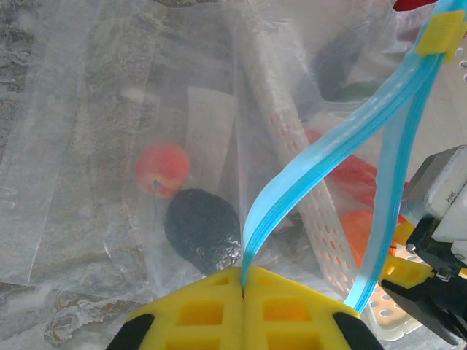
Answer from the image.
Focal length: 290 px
(1) To avoid crossing, the arm entering from the image's right edge should take which object, the light blue zipper at x=322, y=157 or the small orange-red round fruit at x=162, y=168?
(A) the small orange-red round fruit
(B) the light blue zipper
Solution: B
(2) Does the part of the zip-top bag at x=73, y=146 lie within pixel columns 0 to width / 2?
(A) yes
(B) no
Solution: A
(3) Which direction, right or left, would the small orange-red round fruit at x=162, y=168 need to go to end up on the other side of the light blue zipper at x=322, y=157 as seen by the camera?
(A) left
(B) right
Solution: B
(4) If a function returns true when its first argument is nearer the camera, does `check(the small orange-red round fruit at x=162, y=168, the light blue zipper at x=322, y=157)` return true?
(A) no
(B) yes
Solution: A
(5) If the camera faces along -z, as in OpenGL, which would have the smaller z coordinate, the small orange-red round fruit at x=162, y=168 or the light blue zipper at x=322, y=157?
(A) the light blue zipper
(B) the small orange-red round fruit
Solution: B
